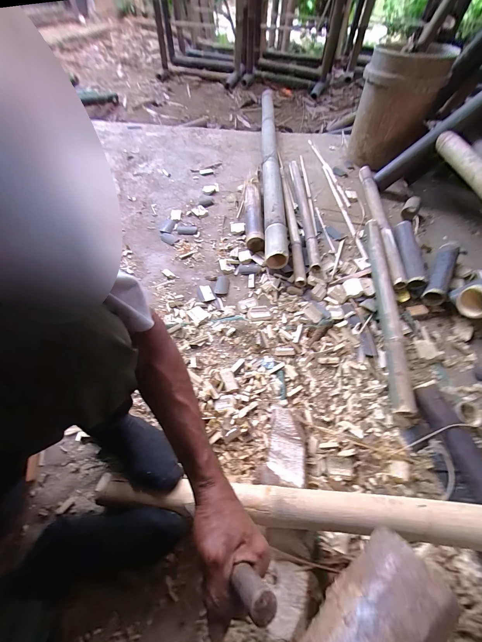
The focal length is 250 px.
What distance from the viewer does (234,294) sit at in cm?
75.2

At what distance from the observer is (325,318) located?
0.69m

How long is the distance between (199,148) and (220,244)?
0.69m

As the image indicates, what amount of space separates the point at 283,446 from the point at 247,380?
0.17 metres

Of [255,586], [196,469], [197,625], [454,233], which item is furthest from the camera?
[454,233]

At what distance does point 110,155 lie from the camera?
1121 mm

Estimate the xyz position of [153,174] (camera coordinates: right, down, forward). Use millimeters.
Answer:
(-377, -633, 1088)

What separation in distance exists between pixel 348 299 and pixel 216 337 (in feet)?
1.30

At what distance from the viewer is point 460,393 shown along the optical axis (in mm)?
597

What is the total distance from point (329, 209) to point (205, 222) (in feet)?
1.56

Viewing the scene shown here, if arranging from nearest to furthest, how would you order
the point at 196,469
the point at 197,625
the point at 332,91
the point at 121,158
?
the point at 196,469
the point at 197,625
the point at 121,158
the point at 332,91

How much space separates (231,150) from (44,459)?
4.375ft

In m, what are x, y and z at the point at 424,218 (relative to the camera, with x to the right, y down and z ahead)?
(0.686, -0.382, 0.941)

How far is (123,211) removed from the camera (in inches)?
36.57

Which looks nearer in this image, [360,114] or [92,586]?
[92,586]

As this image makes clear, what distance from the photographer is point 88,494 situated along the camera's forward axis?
1.584ft

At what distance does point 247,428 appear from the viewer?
54.3 cm

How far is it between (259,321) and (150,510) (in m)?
0.46

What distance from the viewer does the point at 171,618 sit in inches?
15.77

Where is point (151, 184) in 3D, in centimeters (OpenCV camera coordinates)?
(-37.0, -56.3, 104.0)

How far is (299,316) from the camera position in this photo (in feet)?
2.33

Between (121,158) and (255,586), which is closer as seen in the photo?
(255,586)

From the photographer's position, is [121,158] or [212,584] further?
[121,158]
